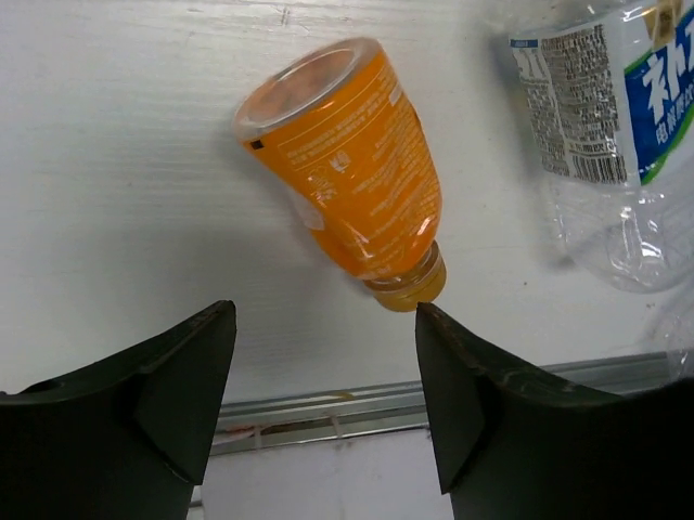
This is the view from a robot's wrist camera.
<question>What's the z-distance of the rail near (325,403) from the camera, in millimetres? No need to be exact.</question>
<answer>268</answer>
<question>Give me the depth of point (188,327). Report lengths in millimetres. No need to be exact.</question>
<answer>116</answer>
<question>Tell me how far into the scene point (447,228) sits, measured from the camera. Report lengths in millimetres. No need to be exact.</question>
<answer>234</answer>
